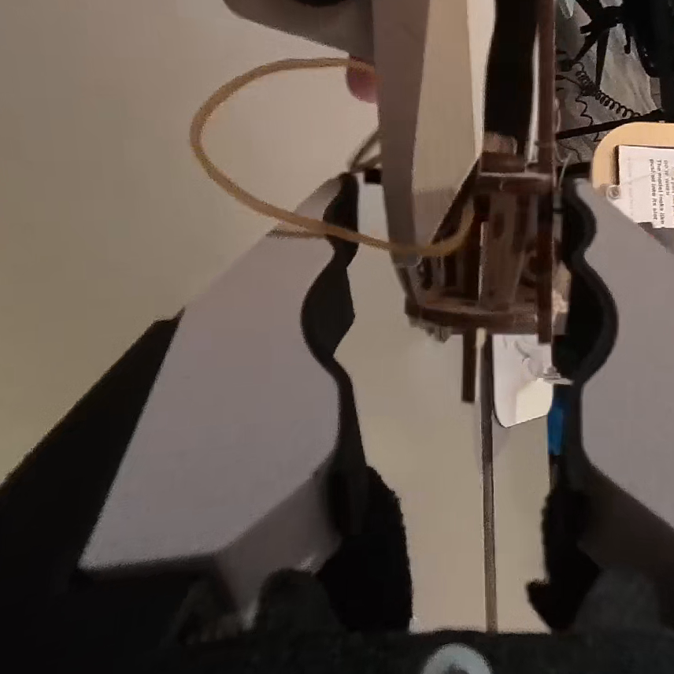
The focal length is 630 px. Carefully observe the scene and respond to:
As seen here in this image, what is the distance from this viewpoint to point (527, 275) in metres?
0.135

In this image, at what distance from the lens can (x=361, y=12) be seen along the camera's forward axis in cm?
11.4

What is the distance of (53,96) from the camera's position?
27.6cm

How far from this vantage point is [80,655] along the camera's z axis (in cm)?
6.5

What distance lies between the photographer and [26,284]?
0.271 meters

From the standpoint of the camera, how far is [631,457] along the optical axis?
0.069 m

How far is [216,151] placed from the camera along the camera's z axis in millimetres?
342
